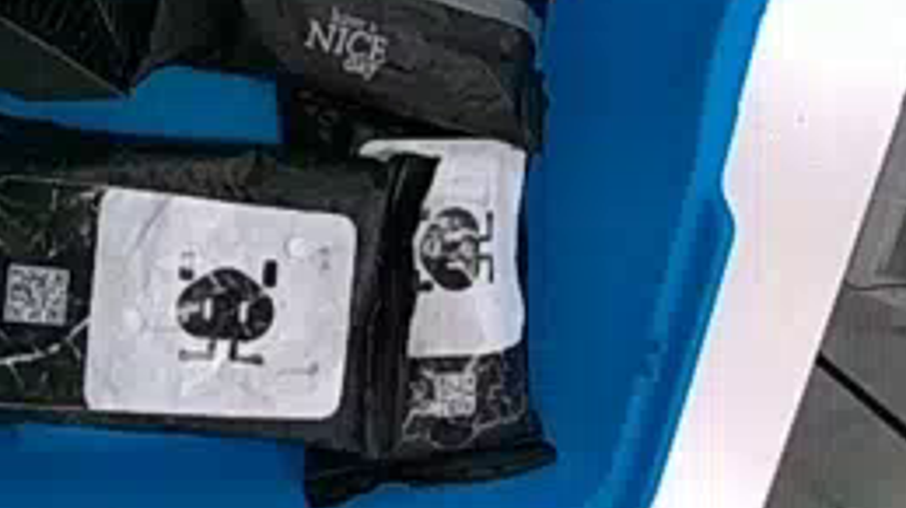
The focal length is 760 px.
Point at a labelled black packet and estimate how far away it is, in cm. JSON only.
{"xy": [466, 439], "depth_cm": 24.0}
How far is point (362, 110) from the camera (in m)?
0.216
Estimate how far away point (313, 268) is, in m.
0.202
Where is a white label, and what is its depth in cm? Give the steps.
Pixel: (218, 324)
Endpoints: (92, 298), (346, 321)
Apparent size = √((346 − 92)² + (321 − 298)²) = 255 px
True size ≈ 6.5 cm
Distance from the camera = focal length × true size / apparent size = 760 × 6.5 / 255 = 19.4 cm
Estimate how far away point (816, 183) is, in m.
0.347
